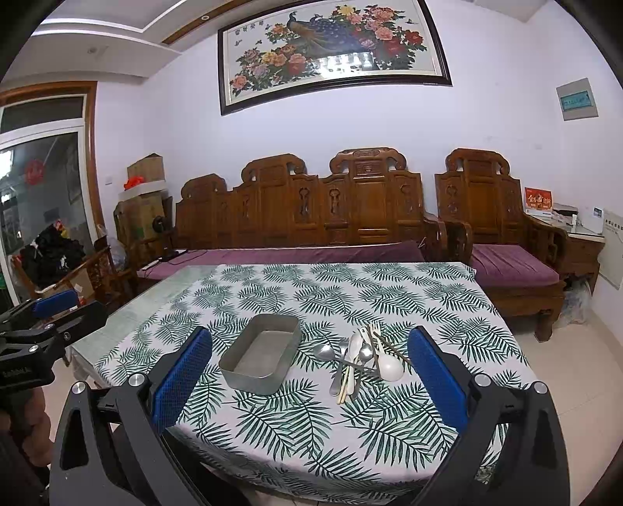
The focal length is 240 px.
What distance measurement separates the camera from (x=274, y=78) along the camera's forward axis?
4.730 ft

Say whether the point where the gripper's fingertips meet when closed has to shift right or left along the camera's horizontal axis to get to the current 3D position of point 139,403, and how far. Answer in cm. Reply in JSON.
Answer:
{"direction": "left", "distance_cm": 5.9}

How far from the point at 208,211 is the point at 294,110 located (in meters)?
1.105

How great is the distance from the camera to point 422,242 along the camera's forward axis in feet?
4.415

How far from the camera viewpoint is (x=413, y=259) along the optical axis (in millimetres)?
1235

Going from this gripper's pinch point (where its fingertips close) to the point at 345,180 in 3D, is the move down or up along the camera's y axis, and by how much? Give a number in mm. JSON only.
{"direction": "up", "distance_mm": 600}

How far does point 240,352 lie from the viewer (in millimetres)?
507

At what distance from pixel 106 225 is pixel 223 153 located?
1.396 metres

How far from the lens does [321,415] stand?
35.1 cm

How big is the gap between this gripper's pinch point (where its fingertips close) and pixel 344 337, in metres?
0.451

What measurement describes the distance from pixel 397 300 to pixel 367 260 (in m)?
0.629

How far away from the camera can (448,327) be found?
51.2 centimetres

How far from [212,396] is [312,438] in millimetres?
223

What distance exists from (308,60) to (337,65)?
0.224 metres

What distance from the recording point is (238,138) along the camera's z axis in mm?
1711

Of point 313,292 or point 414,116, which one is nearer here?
point 313,292

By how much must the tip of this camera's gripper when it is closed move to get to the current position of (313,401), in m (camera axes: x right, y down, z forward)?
(0.005, 0.216, 0.254)

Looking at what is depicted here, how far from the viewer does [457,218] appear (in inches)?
54.03

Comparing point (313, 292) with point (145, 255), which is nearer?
point (313, 292)

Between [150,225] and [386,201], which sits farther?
[150,225]

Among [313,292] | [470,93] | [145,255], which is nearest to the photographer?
[313,292]

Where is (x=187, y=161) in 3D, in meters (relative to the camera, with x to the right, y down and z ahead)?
(-1.168, -0.959, 1.913)

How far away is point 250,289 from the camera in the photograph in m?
0.861

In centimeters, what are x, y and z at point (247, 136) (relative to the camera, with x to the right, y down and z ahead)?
(-50.3, -100.6, 168.6)

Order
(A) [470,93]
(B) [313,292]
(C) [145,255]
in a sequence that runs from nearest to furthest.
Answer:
(B) [313,292], (A) [470,93], (C) [145,255]

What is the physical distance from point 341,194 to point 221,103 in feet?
4.334

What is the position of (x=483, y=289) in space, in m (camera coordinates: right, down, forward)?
(0.777, 0.120, 0.870)
